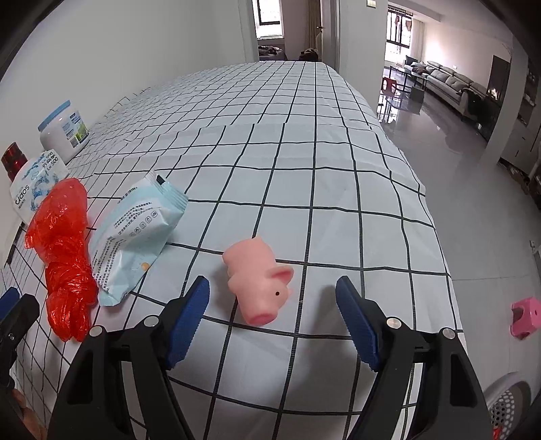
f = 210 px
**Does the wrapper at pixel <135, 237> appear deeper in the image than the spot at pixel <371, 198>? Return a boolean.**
false

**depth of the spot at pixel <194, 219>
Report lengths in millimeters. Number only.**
163

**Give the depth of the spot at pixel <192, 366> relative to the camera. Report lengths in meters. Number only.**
0.098

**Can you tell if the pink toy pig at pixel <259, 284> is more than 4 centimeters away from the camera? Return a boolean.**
true

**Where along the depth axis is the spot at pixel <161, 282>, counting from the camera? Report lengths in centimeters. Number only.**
13.2

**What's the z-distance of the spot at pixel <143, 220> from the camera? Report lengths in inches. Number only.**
4.4

